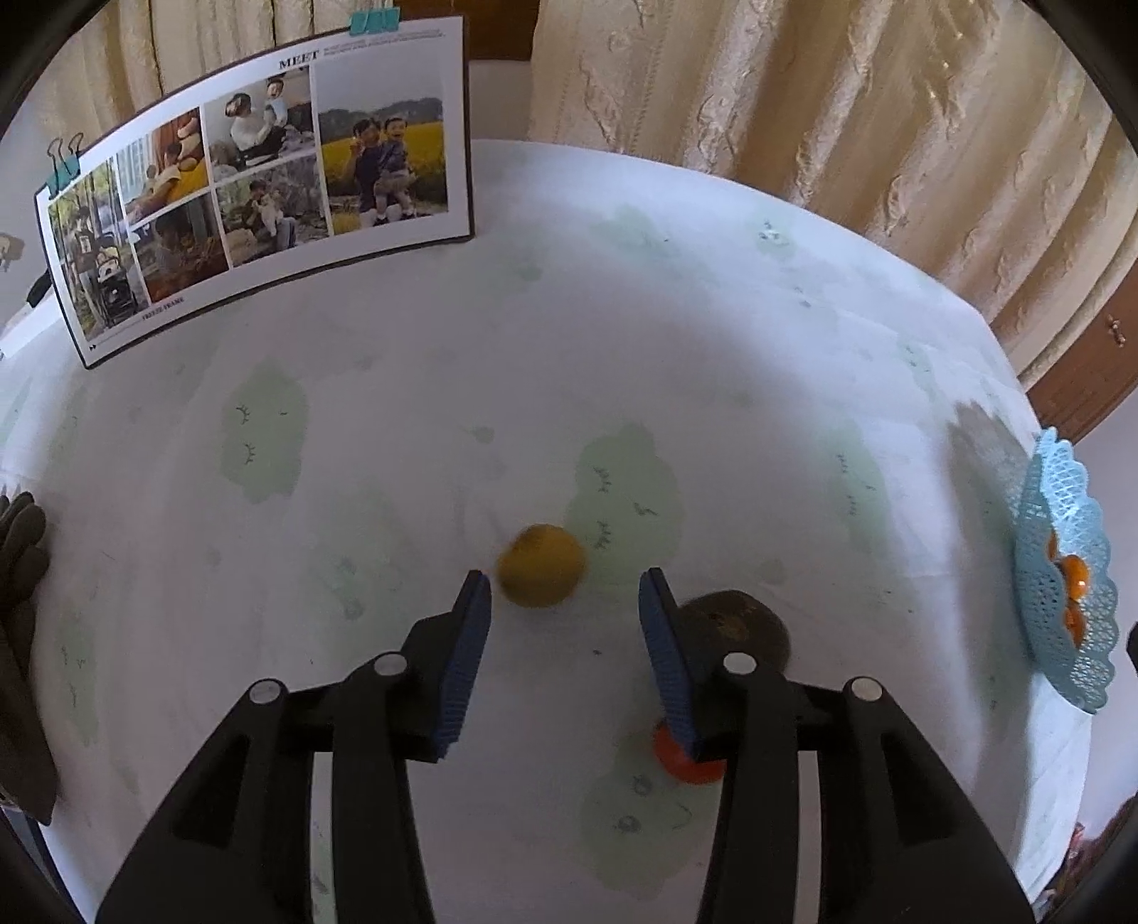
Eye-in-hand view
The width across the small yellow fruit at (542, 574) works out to 3.0 centimetres.
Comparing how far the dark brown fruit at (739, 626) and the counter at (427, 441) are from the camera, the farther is the counter.
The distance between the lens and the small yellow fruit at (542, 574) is 13.4 centimetres.
